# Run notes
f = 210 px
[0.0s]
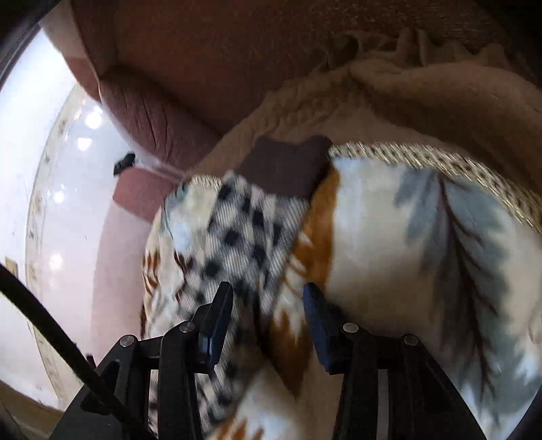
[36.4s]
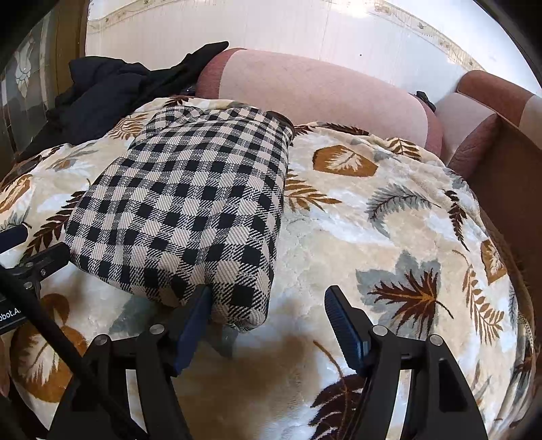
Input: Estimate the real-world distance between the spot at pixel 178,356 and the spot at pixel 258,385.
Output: 0.085 meters.
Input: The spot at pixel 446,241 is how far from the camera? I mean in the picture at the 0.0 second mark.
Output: 0.064 meters.
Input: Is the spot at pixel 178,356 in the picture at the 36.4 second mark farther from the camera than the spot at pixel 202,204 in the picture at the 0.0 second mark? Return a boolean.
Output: False
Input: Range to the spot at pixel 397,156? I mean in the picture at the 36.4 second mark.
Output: 0.435 meters.
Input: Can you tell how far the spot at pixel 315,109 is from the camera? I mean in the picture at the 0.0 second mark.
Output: 0.155 meters.
